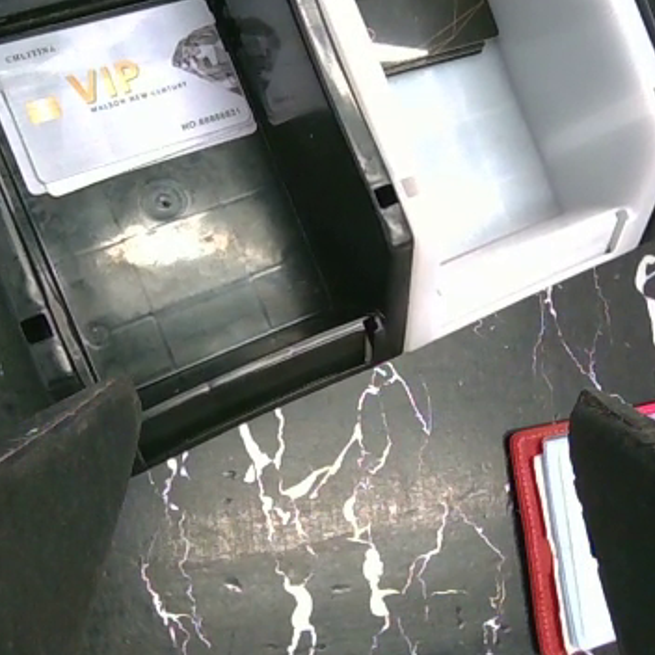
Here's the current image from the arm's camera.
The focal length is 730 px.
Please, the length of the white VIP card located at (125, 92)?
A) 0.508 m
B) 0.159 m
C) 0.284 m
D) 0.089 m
D) 0.089 m
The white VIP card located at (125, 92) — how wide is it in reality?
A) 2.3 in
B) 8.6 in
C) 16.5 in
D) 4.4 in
A) 2.3 in
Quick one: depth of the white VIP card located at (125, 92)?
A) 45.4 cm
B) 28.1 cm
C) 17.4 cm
B) 28.1 cm
